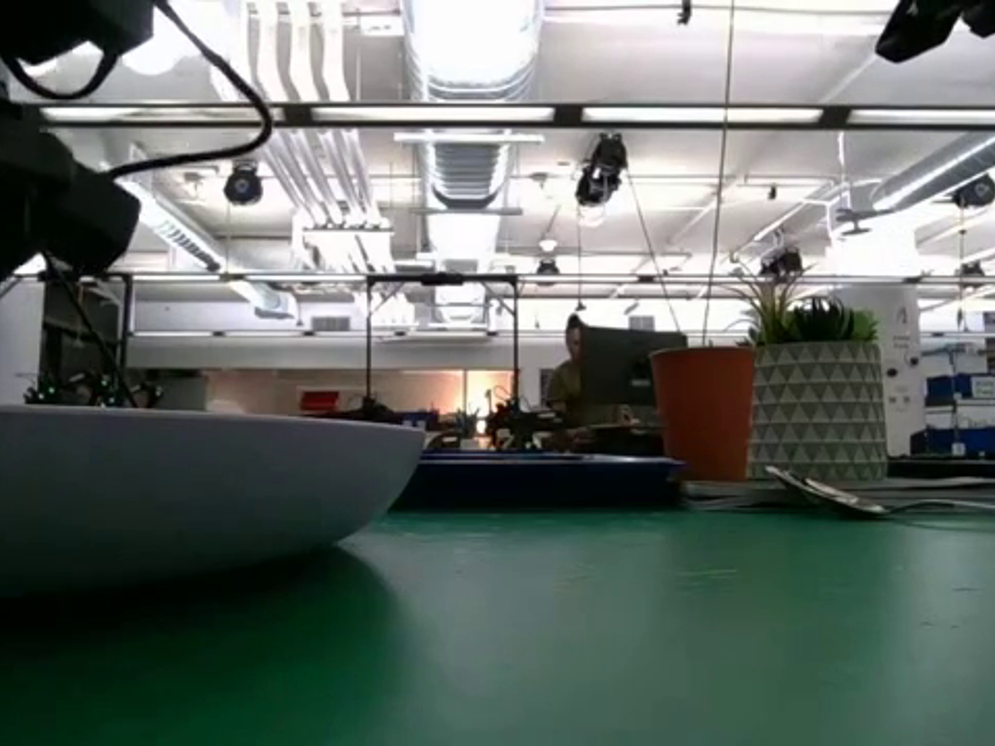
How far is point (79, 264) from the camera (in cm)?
35.4
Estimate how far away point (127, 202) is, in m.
0.336
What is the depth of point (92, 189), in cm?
32.4
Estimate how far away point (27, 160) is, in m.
0.240
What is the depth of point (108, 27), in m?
0.286
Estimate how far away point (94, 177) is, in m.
0.327
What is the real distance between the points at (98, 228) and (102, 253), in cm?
2.2
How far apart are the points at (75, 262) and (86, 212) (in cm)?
4.4
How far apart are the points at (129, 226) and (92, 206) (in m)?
0.019
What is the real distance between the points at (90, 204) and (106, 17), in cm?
8.5
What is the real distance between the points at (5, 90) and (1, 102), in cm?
1.6
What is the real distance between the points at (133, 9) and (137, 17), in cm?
0.3
